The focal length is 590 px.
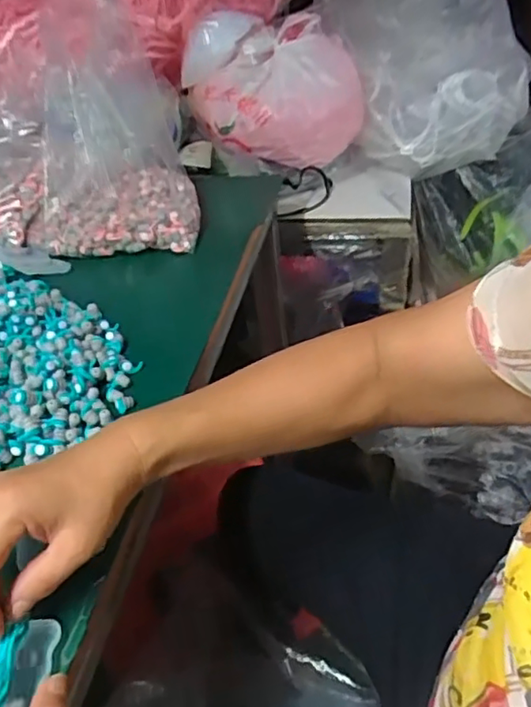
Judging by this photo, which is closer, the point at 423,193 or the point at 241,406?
the point at 241,406

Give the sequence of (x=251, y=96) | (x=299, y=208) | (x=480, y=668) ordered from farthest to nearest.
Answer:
1. (x=299, y=208)
2. (x=251, y=96)
3. (x=480, y=668)

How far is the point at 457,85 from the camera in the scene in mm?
899

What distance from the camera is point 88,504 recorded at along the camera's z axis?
31.3cm

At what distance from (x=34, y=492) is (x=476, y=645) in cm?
28.6

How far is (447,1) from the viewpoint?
924mm

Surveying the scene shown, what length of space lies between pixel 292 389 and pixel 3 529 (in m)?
0.185

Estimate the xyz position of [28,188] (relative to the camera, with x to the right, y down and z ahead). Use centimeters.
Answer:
(-27.2, -18.9, 69.7)

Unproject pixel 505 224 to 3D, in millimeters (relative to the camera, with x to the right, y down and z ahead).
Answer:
(360, -192, 891)

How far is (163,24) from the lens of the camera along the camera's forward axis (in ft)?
2.929

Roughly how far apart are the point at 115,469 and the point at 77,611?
3.65 inches

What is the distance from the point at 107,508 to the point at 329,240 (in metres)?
0.661

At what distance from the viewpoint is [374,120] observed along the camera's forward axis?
94.1cm

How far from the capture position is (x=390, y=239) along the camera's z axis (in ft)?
2.897

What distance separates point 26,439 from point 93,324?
0.466ft

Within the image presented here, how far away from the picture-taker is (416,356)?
1.213ft

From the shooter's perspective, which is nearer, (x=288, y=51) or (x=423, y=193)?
(x=288, y=51)

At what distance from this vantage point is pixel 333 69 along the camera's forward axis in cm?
85.6

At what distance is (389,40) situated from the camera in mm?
929

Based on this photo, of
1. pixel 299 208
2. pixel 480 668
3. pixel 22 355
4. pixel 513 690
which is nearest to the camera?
pixel 513 690

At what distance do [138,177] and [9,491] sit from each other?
521 millimetres

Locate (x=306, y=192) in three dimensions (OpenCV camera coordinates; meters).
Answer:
(0.065, -0.248, 0.936)

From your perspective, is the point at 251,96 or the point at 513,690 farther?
the point at 251,96
